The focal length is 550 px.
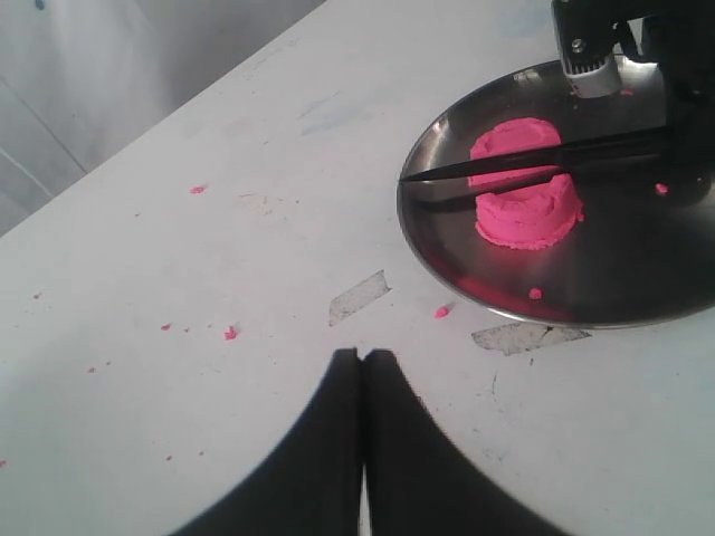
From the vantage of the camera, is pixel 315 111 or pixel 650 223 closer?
pixel 650 223

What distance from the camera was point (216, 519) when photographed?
62mm

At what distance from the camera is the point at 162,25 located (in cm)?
63.1

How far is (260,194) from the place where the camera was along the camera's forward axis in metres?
0.506

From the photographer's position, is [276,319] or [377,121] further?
[377,121]

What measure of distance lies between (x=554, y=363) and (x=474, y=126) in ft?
0.714

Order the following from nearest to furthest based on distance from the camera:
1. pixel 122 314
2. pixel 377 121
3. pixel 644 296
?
1. pixel 644 296
2. pixel 122 314
3. pixel 377 121

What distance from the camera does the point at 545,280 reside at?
34.8 cm

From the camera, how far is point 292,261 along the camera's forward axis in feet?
1.436

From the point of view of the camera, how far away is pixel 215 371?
387 millimetres

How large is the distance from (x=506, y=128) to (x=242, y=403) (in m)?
0.262

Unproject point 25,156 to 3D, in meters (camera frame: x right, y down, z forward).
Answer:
(-0.365, -0.095, 0.613)

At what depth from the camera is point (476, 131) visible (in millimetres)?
456

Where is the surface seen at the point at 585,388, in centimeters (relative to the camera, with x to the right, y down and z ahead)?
(12.4, 7.8, 30.0)

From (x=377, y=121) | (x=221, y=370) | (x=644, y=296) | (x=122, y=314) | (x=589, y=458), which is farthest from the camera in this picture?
(x=377, y=121)

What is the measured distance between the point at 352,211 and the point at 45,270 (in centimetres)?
30.4

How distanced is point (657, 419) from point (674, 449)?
16mm

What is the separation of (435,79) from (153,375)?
0.368 meters

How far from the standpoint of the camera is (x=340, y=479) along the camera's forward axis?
71 mm

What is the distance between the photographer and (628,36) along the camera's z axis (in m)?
0.308

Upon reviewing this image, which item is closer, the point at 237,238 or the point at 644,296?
the point at 644,296

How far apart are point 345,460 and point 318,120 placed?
1.658ft

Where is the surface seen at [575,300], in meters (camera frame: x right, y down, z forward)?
(0.131, 0.034, 0.332)
